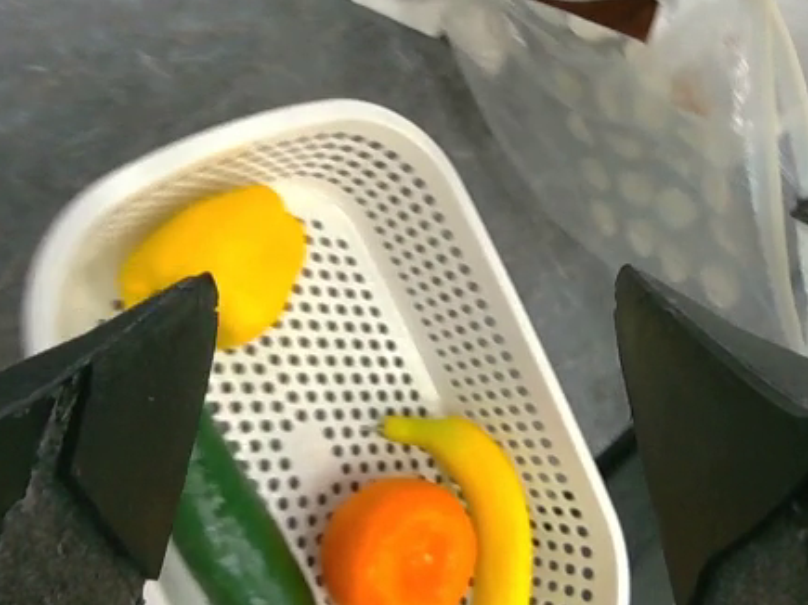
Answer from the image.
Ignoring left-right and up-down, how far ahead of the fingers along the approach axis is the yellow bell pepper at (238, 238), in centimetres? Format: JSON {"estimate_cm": 12.9}
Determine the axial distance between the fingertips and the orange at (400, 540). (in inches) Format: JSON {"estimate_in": 0.8}
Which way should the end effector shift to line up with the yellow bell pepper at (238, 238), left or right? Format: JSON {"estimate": "left"}
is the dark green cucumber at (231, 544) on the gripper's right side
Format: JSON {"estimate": false}
